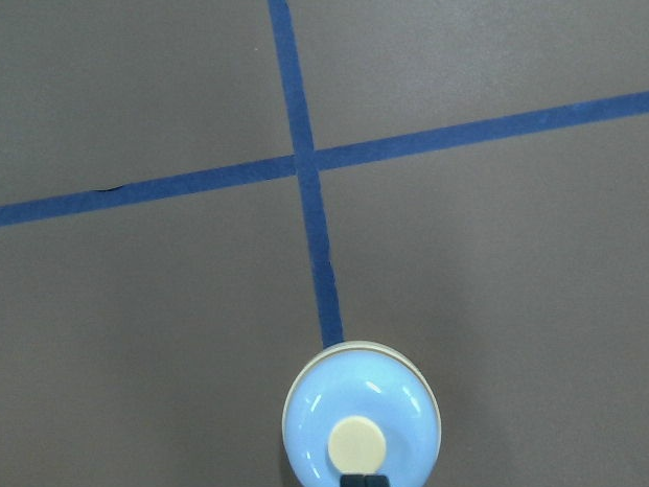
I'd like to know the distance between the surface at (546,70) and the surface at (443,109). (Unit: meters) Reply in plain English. From the surface at (546,70) to the surface at (443,109) it is 0.050 meters.
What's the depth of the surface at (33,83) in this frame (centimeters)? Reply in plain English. The range from the camera to the surface at (33,83) is 24.0 centimeters.
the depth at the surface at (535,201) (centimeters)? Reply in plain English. The camera is separated from the surface at (535,201) by 21.5 centimeters.
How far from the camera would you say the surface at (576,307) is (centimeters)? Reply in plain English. The depth of the surface at (576,307) is 20.9 centimeters.
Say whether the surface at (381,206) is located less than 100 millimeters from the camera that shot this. no
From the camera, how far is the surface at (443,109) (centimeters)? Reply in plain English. The distance between the lens and the surface at (443,109) is 22.2 centimeters.
